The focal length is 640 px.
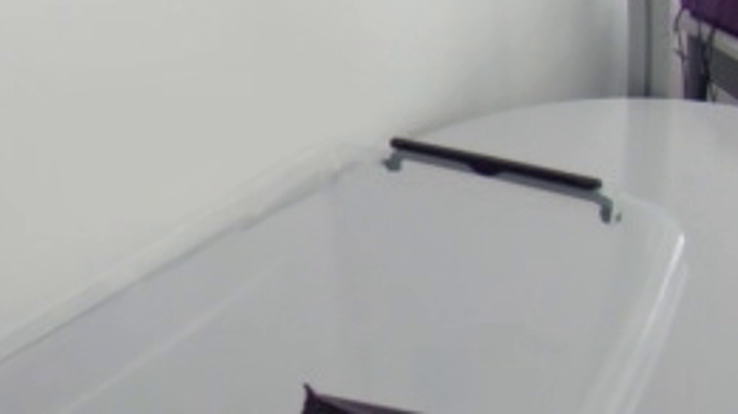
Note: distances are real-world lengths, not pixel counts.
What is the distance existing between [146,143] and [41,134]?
9.9 cm

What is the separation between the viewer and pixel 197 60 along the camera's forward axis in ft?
1.802

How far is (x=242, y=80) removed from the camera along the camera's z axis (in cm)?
59.5

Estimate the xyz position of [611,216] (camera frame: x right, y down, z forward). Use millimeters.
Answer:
(104, 3, 259)

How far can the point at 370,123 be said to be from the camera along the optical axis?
76.0cm

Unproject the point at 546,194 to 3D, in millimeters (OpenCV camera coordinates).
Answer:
(77, -6, 271)

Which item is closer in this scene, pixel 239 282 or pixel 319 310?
pixel 239 282

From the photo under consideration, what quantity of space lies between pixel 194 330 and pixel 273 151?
39.5cm

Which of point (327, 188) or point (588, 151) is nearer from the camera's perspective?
point (327, 188)

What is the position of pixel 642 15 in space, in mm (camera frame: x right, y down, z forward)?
(418, -268, 855)

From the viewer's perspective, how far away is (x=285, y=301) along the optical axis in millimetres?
313

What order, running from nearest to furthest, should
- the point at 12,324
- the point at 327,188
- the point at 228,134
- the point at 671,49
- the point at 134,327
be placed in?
1. the point at 134,327
2. the point at 327,188
3. the point at 12,324
4. the point at 228,134
5. the point at 671,49

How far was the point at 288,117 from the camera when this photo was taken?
65.2cm

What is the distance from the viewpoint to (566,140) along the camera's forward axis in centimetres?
76.0

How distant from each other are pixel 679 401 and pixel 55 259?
1.606ft

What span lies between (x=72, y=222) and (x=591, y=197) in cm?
40.7

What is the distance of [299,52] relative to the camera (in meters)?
0.645

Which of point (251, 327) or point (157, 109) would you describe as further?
point (157, 109)

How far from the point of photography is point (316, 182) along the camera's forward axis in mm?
321

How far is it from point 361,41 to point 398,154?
0.436 meters

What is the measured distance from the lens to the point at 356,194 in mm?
330

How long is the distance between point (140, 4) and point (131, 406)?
36.5 centimetres

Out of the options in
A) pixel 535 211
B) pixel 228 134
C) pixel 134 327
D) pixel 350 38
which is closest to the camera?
pixel 134 327
